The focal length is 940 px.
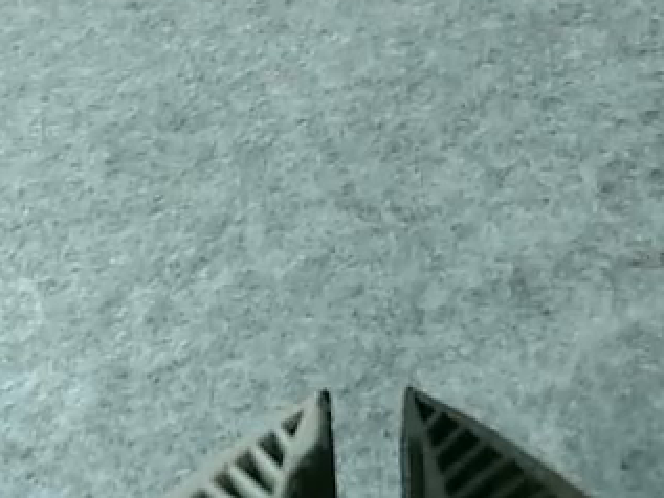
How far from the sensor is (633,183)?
0.235 metres

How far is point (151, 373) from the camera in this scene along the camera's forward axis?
0.255 m

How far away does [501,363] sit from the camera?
217 millimetres

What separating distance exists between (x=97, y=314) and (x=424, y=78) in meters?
0.119

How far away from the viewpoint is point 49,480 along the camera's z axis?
0.245m

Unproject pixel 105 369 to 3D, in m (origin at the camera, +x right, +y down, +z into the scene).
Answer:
(-0.061, 0.033, 0.262)

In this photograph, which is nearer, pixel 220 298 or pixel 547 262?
pixel 547 262

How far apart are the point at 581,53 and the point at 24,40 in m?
0.225

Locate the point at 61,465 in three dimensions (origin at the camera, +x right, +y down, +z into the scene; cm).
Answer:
(-6.8, 5.5, 24.7)

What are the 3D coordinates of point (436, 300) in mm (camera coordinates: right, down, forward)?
(26, 13, 234)

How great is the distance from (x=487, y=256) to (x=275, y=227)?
0.066 m

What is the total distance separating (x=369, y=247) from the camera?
0.833 feet

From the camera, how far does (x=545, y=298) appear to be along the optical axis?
0.223 meters

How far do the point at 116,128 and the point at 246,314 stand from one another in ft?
0.350

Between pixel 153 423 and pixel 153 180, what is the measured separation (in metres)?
0.091

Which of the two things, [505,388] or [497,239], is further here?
[497,239]

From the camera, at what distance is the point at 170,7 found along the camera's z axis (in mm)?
366

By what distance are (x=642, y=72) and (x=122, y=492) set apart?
0.176 meters

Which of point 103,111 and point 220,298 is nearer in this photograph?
point 220,298

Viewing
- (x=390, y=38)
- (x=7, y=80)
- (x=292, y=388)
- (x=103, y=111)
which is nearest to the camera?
(x=292, y=388)

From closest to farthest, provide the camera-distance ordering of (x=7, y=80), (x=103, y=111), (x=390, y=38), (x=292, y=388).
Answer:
(x=292, y=388)
(x=390, y=38)
(x=103, y=111)
(x=7, y=80)

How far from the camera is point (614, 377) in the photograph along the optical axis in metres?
0.204

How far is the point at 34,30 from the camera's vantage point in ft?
1.275
